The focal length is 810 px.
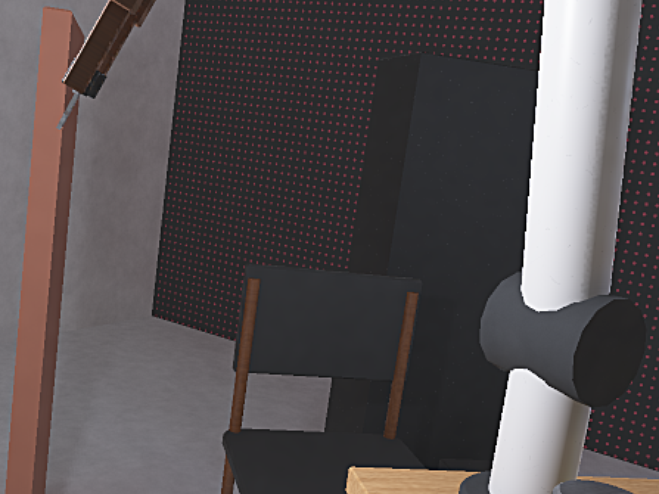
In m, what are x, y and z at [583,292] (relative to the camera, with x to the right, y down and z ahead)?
(0.211, 0.039, 0.691)

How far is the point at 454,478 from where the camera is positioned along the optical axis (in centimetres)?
86.8

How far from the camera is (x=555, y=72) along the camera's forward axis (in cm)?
66.7

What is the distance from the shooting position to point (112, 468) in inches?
102.02

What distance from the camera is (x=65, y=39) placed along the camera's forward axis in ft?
5.267

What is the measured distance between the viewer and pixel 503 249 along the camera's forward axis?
2.265 meters

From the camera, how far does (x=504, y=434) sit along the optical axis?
74.0cm

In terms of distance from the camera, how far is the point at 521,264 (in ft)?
7.500

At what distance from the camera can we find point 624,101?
66.5 cm

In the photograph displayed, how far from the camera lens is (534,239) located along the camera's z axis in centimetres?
70.4
